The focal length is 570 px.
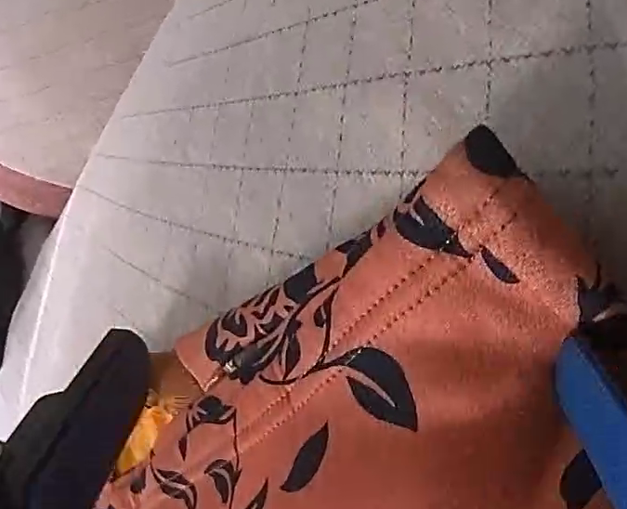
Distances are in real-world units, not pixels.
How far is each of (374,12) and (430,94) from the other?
0.05m

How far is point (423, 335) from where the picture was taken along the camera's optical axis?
0.13 meters

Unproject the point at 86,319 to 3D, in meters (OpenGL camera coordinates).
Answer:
(-0.180, -0.055, -0.428)

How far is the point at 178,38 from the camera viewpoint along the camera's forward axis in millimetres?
385

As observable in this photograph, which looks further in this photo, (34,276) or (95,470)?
(34,276)

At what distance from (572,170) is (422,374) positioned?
6.2 centimetres

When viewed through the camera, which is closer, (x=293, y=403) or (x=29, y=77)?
(x=293, y=403)

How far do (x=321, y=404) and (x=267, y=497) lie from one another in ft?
0.13

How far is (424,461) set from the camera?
4.96 inches

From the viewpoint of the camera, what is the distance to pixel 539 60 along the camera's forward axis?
0.466 ft

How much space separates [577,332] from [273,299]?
120 mm

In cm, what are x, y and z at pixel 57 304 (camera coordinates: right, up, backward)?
(-25.4, -5.6, -52.7)

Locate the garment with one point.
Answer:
(385,494)

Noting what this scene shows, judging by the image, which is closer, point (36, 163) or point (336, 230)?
point (336, 230)

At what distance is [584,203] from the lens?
127 millimetres

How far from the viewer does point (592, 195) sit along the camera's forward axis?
4.93 inches

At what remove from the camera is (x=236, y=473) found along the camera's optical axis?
19.6 centimetres

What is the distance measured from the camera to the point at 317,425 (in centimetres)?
16.5
